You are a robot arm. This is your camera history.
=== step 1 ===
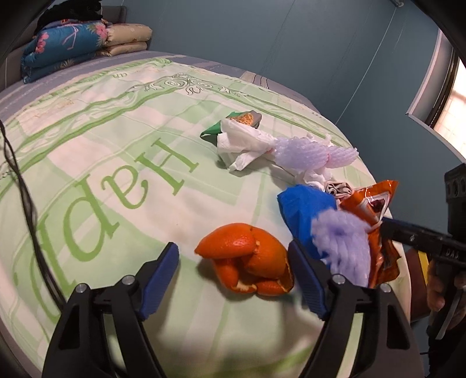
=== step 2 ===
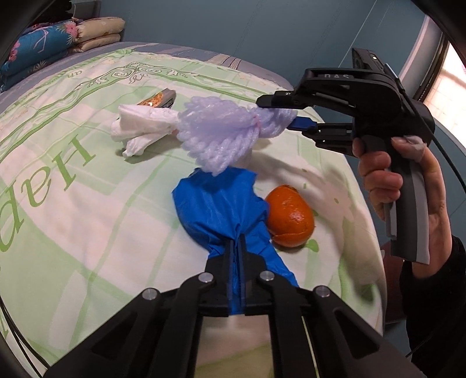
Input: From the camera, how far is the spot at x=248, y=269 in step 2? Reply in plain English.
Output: From the look of it, the spot at x=248, y=269 in step 2 is 0.087m from the camera.
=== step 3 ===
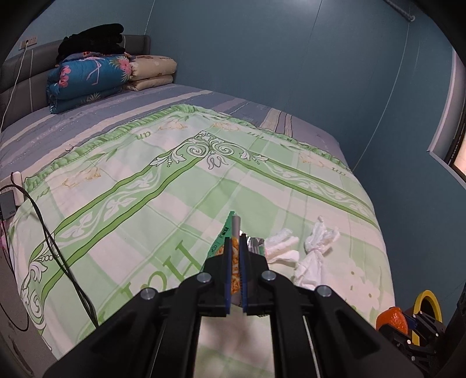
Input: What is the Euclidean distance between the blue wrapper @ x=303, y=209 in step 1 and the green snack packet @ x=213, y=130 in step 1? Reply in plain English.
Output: Measured point to point, the blue wrapper @ x=303, y=209 in step 1 and the green snack packet @ x=213, y=130 in step 1 are 0.164m apart.
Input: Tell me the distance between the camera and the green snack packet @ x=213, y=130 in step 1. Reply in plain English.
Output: The camera depth at the green snack packet @ x=213, y=130 in step 1 is 0.239m.
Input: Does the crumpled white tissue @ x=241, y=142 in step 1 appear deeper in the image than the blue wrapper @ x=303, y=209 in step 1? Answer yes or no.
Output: yes
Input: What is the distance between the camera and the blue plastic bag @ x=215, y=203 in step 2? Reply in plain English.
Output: Relative to the camera, the blue plastic bag @ x=215, y=203 in step 2 sits at a depth of 0.128m.
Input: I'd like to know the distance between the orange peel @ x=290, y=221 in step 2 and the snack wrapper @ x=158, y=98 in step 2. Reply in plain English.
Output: The real-world distance between the orange peel @ x=290, y=221 in step 2 and the snack wrapper @ x=158, y=98 in step 2 is approximately 0.205m.
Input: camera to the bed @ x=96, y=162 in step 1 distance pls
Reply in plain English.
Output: The picture puts the bed @ x=96, y=162 in step 1 at a depth of 0.147m.
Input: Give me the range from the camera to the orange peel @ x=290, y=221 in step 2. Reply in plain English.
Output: Seen from the camera, the orange peel @ x=290, y=221 in step 2 lies at a depth of 0.149m.
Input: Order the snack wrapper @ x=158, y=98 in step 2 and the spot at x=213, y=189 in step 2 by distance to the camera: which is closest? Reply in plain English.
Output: When the snack wrapper @ x=158, y=98 in step 2 and the spot at x=213, y=189 in step 2 are compared by distance to the camera, the closer is the spot at x=213, y=189 in step 2.
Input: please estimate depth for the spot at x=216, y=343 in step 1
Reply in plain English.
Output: From where the picture was taken, the spot at x=216, y=343 in step 1 is about 0.088m away.
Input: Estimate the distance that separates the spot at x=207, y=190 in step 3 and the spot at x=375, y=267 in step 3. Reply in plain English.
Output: The vector from the spot at x=207, y=190 in step 3 to the spot at x=375, y=267 in step 3 has a length of 0.424m.
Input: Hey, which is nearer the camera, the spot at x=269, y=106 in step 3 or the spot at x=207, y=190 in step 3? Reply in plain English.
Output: Between the spot at x=269, y=106 in step 3 and the spot at x=207, y=190 in step 3, the one more in the foreground is the spot at x=207, y=190 in step 3.
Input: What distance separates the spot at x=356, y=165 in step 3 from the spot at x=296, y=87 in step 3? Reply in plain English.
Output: From the spot at x=356, y=165 in step 3 to the spot at x=296, y=87 in step 3 it is 0.928m.
